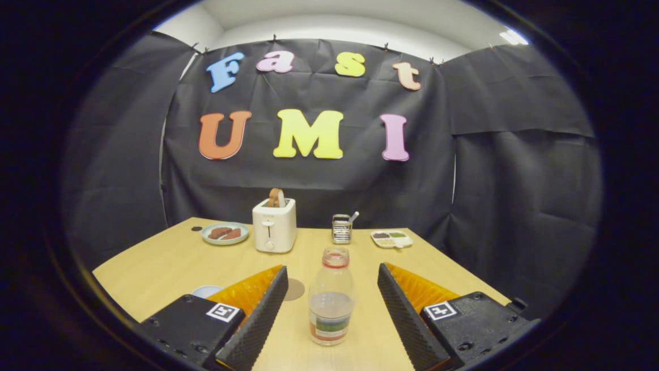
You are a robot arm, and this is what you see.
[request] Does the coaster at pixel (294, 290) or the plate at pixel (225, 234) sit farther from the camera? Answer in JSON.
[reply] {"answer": "plate"}
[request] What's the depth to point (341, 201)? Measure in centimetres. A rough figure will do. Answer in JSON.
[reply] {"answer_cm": 92}
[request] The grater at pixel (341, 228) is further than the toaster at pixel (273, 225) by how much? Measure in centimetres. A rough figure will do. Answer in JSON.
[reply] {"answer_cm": 13}
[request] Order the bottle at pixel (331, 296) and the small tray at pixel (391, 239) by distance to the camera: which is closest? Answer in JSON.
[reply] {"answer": "bottle"}
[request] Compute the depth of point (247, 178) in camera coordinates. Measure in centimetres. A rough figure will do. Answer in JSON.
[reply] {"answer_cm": 87}
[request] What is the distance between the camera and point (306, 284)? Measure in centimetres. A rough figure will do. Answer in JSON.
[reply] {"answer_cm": 38}
